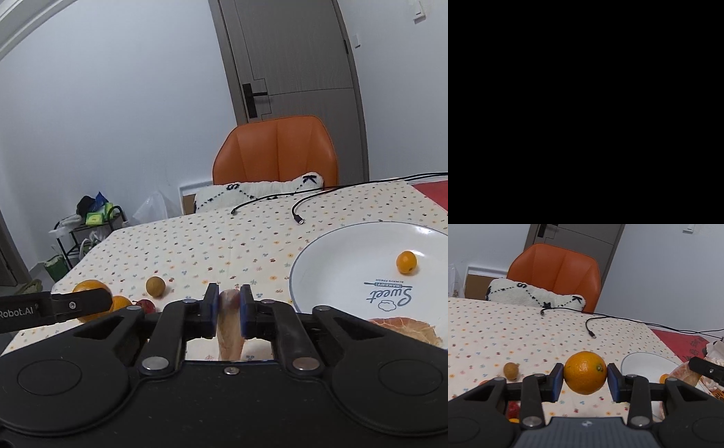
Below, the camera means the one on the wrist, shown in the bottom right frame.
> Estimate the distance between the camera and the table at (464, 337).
30 cm
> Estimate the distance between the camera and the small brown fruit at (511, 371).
26 cm
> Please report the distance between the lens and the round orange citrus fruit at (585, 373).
14 cm
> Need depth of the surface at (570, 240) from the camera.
153 cm
